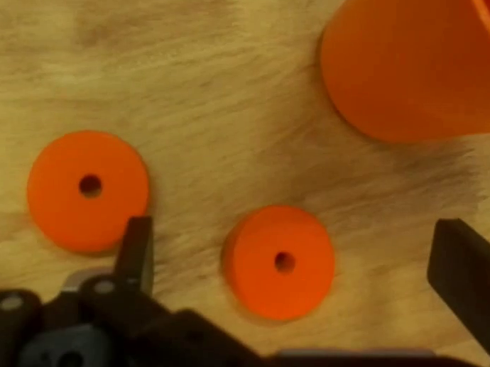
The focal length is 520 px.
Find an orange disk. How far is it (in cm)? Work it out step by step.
Pixel: (89, 187)
Opposite edges: (45, 235), (127, 144)
Size in pixels = sqrt((127 - 45)^2 + (235 - 144)^2) = 122 px
True size ≈ 3.6 cm
Distance from the camera = focal length * true size / size in pixels = 520 * 3.6 / 122 = 15.3 cm
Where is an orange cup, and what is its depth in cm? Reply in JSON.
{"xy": [483, 42], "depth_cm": 11.1}
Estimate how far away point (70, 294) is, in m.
0.120
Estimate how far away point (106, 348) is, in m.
0.114
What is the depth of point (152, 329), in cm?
9.3
